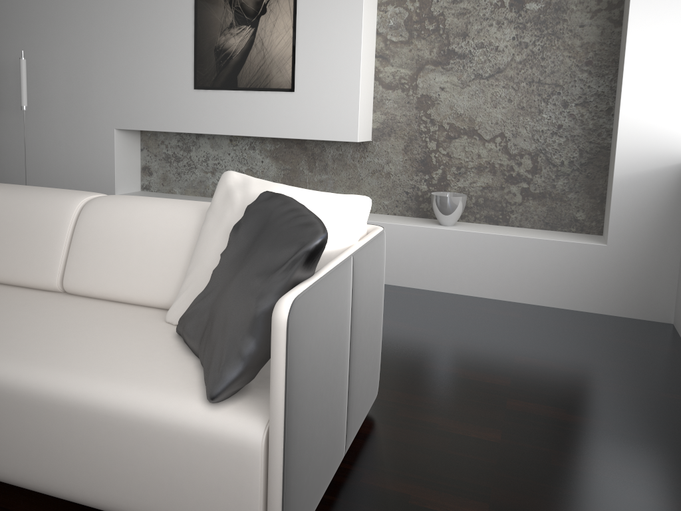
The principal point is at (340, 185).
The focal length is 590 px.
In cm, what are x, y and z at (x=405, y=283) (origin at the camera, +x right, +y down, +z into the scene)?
(40, 61, 360)

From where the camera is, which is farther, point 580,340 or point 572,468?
point 580,340

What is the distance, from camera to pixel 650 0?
299cm

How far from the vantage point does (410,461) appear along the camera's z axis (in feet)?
5.87

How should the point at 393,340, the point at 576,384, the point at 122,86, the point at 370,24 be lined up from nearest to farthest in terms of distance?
the point at 576,384, the point at 393,340, the point at 370,24, the point at 122,86

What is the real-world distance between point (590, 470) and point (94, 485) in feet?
4.62

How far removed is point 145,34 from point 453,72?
2.13m

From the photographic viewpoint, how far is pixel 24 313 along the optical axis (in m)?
1.86

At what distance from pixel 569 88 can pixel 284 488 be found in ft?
9.46

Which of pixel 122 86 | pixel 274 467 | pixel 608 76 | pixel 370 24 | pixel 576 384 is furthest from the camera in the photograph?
pixel 122 86

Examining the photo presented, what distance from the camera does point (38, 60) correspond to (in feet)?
14.5

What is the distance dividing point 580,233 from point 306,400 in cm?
263

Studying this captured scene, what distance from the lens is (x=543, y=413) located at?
6.93 ft

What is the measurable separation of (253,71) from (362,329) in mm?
2432

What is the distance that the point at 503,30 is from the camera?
3.52 metres

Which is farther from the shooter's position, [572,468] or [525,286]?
[525,286]

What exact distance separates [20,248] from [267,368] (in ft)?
3.91

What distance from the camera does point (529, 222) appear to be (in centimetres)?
358

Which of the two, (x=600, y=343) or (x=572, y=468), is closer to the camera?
(x=572, y=468)

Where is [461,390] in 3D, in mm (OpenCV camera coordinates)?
(467, 793, 2267)

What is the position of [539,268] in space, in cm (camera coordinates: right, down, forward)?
(112, 47, 332)

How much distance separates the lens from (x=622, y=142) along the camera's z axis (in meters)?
3.11

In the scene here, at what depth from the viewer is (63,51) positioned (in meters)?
4.32
